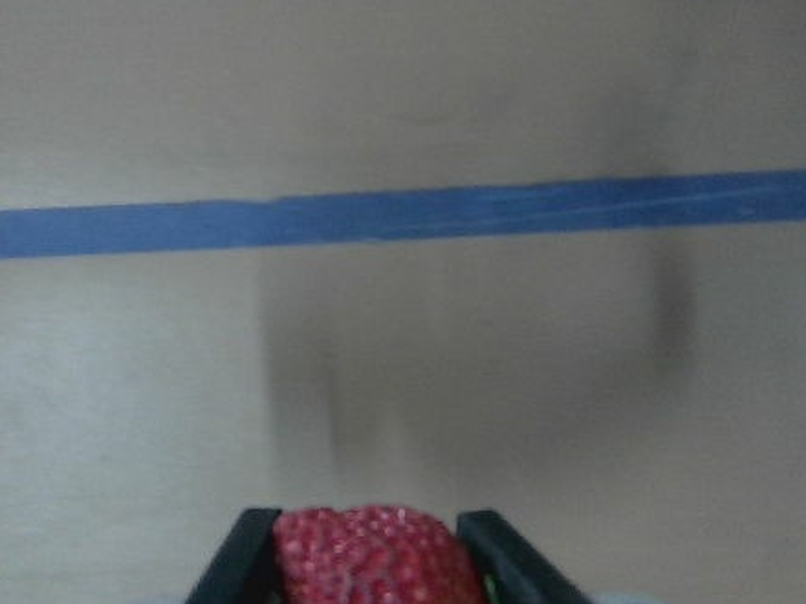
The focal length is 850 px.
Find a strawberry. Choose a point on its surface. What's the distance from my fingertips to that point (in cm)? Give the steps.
Where the fingertips would meet: at (369, 552), depth ≈ 16.0 cm
Strawberry: at (381, 586), depth ≈ 12.4 cm
Ahead = object depth − fingertip depth = 12.4 − 16.0 = -3.6 cm
Right of the fingertips ≈ -0.1 cm
Down from the fingertips ≈ -0.8 cm
Straight-line distance = √(ahead² + right² + down²) = √((-3.6)² + (-0.1)² + (-0.8)²) = 3.7 cm
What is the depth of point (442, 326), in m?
0.172
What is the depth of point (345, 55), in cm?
16.5
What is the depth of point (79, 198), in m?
0.172
